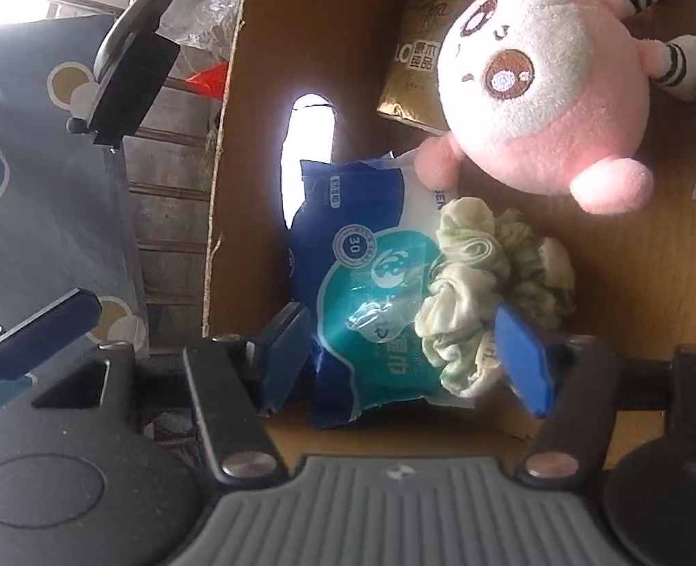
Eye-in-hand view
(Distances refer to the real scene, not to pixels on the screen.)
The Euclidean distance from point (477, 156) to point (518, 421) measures 0.14 m.
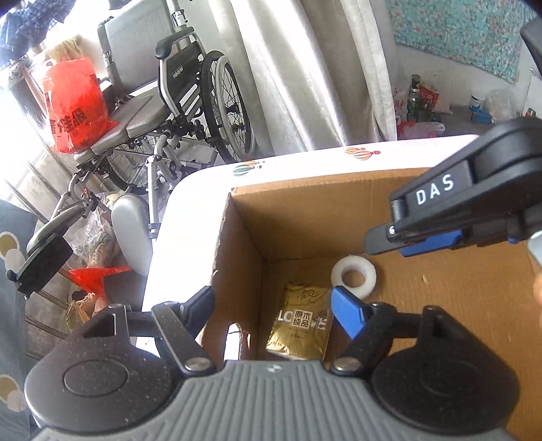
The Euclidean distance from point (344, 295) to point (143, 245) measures 0.57 m.
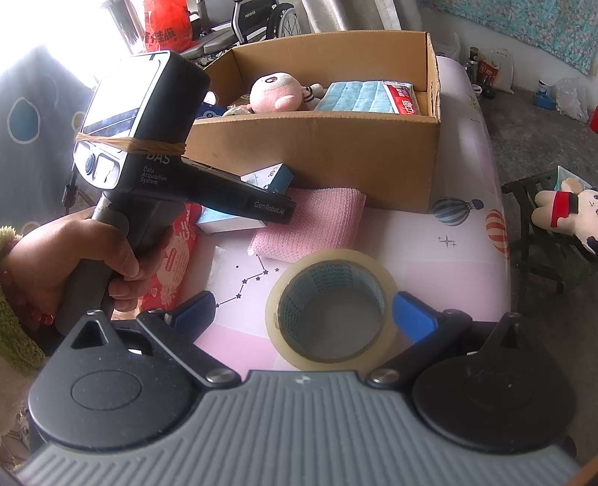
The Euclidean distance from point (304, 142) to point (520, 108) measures 1.49 m.
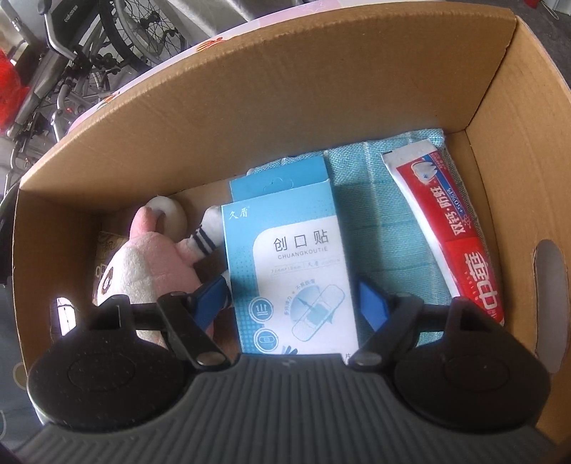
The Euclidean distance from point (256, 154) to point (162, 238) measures 0.08 m.
